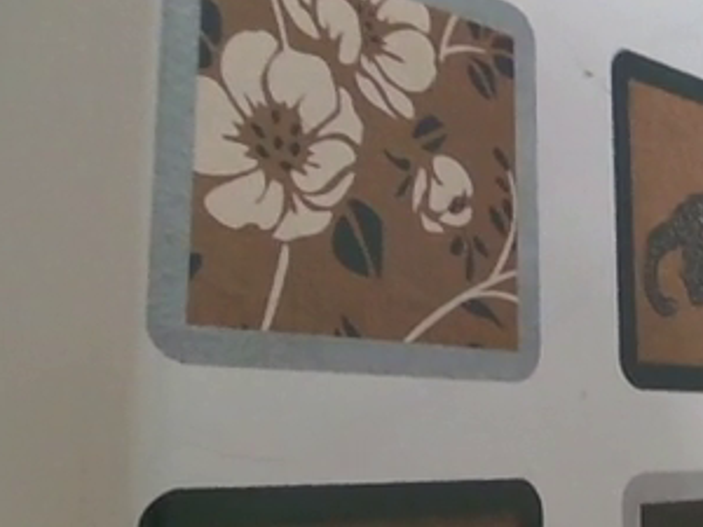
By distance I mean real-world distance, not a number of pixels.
distance between pixel column 310, row 282 and pixel column 169, row 446 ... 18 mm.
real distance pixel column 190, row 240 to pixel column 17, row 319 ... 40 mm.
distance between pixel column 315, row 469 and pixel column 497, row 125 ... 40 mm.
pixel column 190, row 240 observed depth ... 77 mm.
pixel column 497, row 125 depth ... 94 mm.
pixel column 17, row 319 depth from viewpoint ... 107 mm.
pixel column 310, row 282 depth from viewpoint ... 81 mm.
